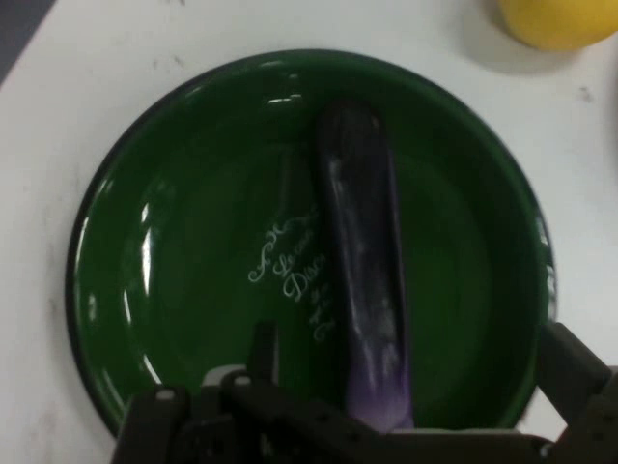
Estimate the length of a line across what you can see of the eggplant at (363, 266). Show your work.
True size: about 2.9 cm
Edge pixels: (340, 269), (401, 262)
Size in pixels = sqrt((401 - 340)^2 + (269 - 262)^2) = 61 px
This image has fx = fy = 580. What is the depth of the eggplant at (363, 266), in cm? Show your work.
Distance = focal length * true size / size in pixels = 580 * 2.9 / 61 = 27.6 cm
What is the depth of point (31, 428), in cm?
27.9
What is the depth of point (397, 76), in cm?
29.8
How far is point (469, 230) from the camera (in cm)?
29.2
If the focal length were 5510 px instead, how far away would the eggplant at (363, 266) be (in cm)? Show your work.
Distance = focal length * true size / size in pixels = 5510 * 2.9 / 61 = 262.0 cm
